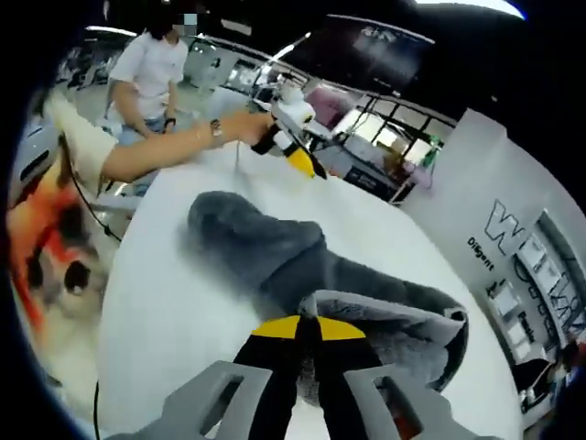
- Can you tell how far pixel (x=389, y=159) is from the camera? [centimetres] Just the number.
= 250.5
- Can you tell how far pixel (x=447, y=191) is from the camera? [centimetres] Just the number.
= 209.2
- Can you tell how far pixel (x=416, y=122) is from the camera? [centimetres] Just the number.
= 312.3
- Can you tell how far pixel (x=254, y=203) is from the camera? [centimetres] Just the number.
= 32.5
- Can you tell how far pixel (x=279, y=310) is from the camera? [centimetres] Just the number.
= 19.0
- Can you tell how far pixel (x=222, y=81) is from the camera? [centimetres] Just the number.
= 374.2
